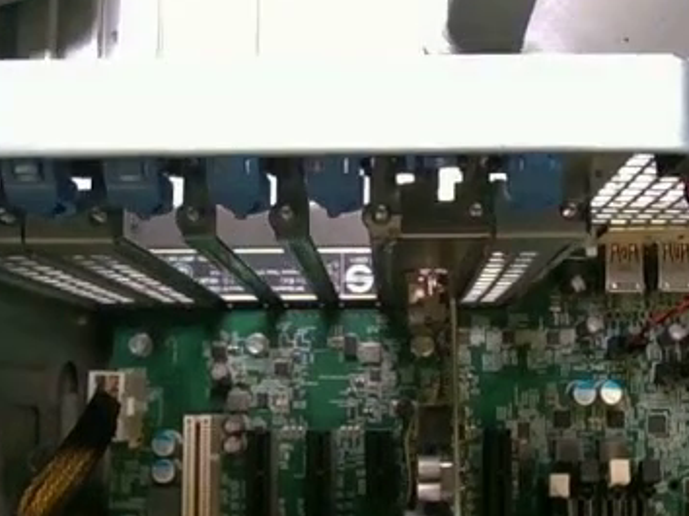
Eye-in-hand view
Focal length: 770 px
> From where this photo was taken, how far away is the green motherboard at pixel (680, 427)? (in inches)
Maybe 10.2 in.
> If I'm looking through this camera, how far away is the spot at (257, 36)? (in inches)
It's roughly 12.4 in from the lens.
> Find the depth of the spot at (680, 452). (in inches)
It's about 10.2 in away.
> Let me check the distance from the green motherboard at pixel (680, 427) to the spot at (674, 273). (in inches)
2.2 in
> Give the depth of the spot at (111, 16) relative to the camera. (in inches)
12.7 in or so.
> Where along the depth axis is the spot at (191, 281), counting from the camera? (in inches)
It's 9.1 in away.
